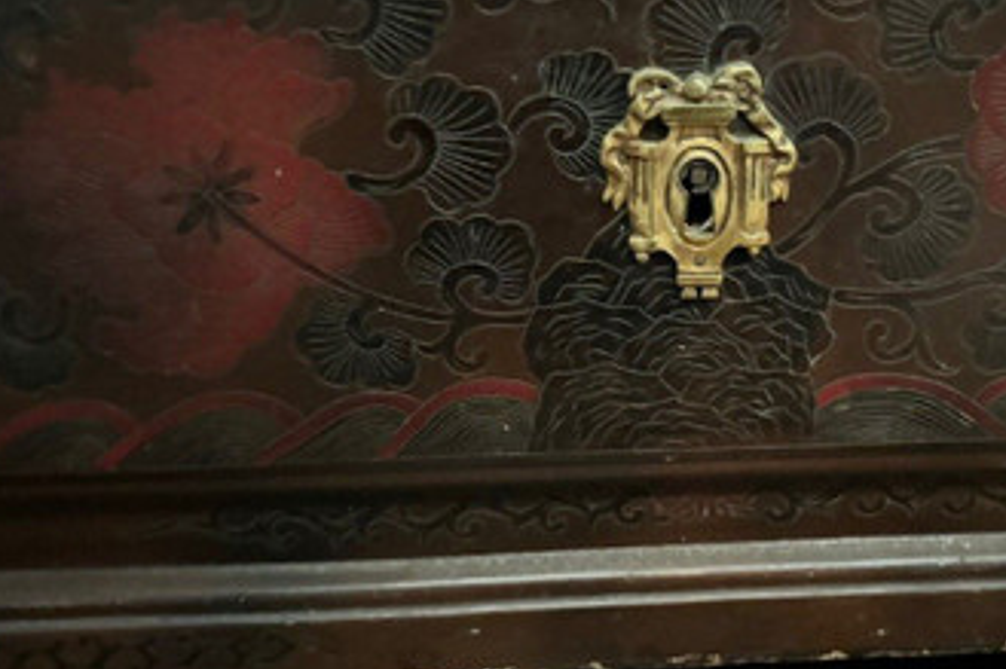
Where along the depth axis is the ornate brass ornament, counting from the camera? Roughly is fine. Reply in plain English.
It's about 69 cm away.
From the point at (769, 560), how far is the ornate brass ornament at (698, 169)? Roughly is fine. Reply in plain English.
approx 15 cm
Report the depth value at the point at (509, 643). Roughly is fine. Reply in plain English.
I'd say 75 cm.
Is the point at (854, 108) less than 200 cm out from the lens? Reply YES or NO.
YES
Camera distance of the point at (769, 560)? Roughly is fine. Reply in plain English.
Estimated at 75 cm.
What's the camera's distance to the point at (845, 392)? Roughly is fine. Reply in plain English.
73 cm from the camera.
